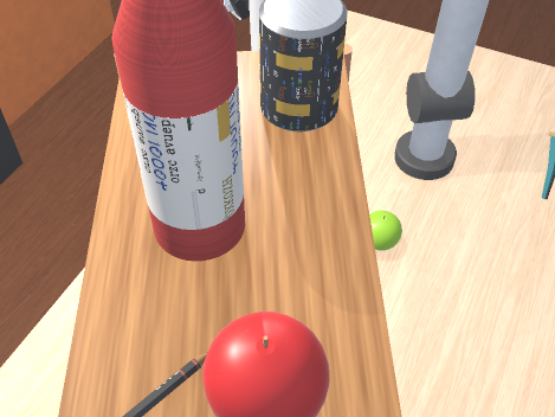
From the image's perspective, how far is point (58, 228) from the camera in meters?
2.49

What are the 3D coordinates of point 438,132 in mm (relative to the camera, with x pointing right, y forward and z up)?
(325, 1362, 154)

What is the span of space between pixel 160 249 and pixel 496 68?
1.37 metres

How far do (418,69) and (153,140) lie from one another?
1.35m

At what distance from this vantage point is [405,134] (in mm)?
1477

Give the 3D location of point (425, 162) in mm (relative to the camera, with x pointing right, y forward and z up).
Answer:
(312, 1421, 96)

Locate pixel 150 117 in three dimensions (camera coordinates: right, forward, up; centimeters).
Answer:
(-7.9, 41.7, 5.7)

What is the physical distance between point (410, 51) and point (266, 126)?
1.20 meters

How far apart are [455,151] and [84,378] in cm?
113.5

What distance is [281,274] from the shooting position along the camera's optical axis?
520mm

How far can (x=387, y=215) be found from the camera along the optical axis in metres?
1.28

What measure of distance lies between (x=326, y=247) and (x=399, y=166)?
37.31 inches

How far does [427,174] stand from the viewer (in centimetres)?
141.8

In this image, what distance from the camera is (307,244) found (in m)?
0.54

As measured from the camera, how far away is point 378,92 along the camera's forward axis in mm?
1621

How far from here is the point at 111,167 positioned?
0.59 m

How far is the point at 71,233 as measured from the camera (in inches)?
97.21
